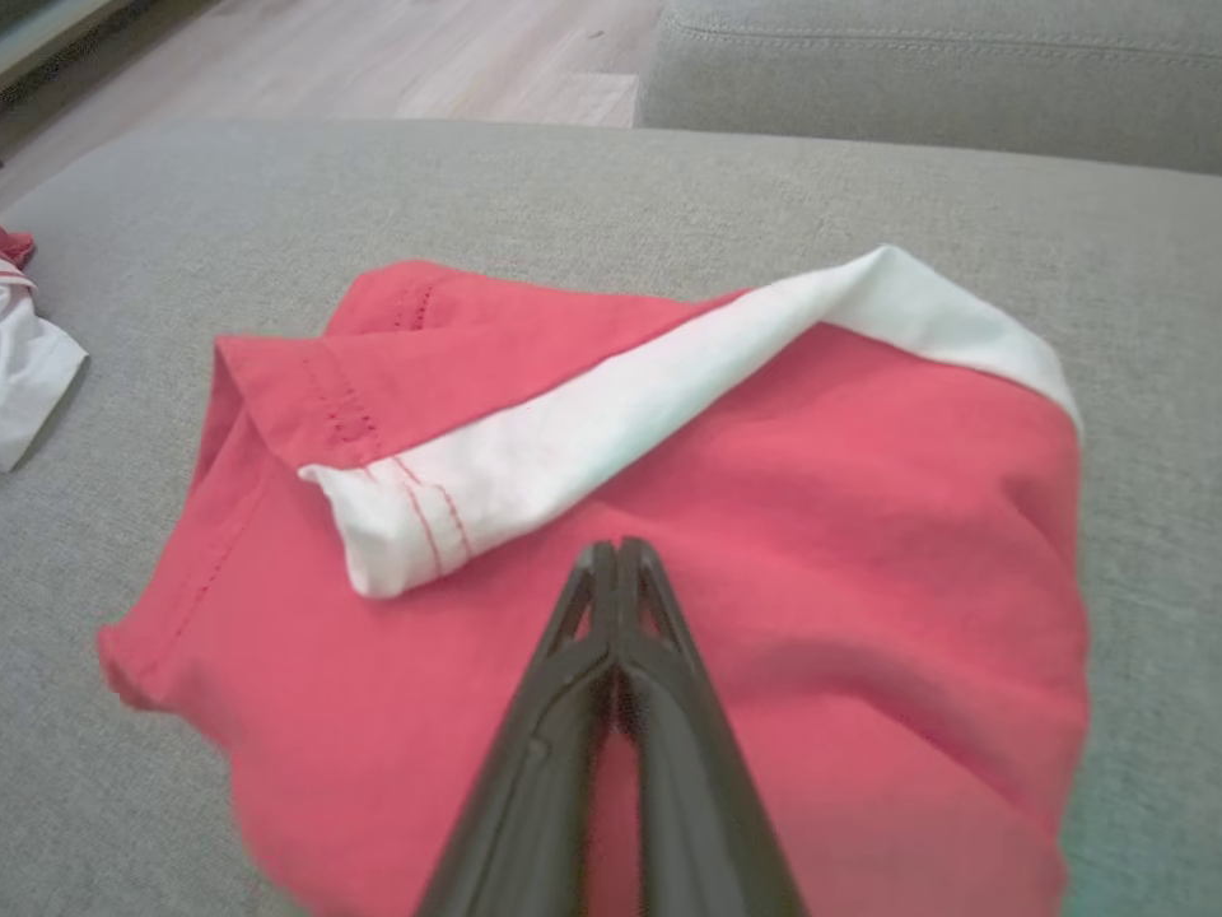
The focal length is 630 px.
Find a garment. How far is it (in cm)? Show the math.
Pixel: (808, 428)
Endpoints: (147, 591), (1074, 579)
Size in pixels = √((1074 − 147)² + (591 − 579)²) = 927 px
Actual size ≈ 16.7 cm
Distance from the camera = focal length × actual size / size in pixels = 630 × 16.7 / 927 = 11.3 cm
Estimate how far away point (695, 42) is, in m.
0.426
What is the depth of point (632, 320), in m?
0.132
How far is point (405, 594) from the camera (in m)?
0.106
